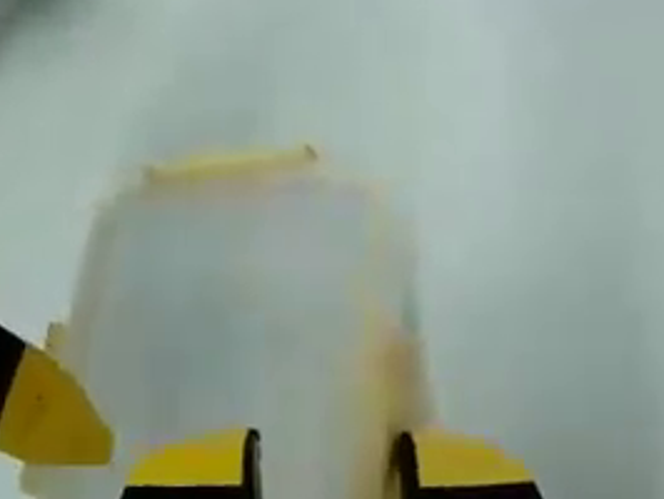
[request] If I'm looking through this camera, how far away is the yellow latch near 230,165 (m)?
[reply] 0.263 metres
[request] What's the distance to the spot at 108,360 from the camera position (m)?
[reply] 0.240 metres
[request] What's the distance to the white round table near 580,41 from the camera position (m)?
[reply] 0.231 metres
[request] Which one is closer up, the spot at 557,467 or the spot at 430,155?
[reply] The spot at 557,467
